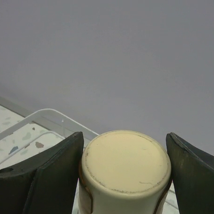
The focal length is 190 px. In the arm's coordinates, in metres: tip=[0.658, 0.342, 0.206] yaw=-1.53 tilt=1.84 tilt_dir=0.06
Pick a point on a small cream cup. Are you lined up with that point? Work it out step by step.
Small cream cup: pixel (125, 164)
Where the gripper would land if lowered vertically: (124, 137)
Offset right in the image ≈ 0.001 m
Offset up in the image ≈ -0.032 m
Image right, in the arm's axes = (cos(yaw), sin(yaw)) = (cos(-1.53), sin(-1.53)) = (0.041, -0.999)
Image up, in the arm's axes = (-sin(yaw), cos(yaw)) = (0.999, 0.041)
Move = offset right × image right + offset up × image up = 0.001 × (0.041, -0.999) + (-0.032) × (0.999, 0.041) = (-0.032, -0.002) m
Goal = tip + move = (0.658, 0.342) + (-0.032, -0.002) = (0.626, 0.340) m
Length of the move = √((-0.032)² + (-0.002)²) = 0.032 m
Lined up (within 0.02 m)? 0.032 ≥ 0.02, so no
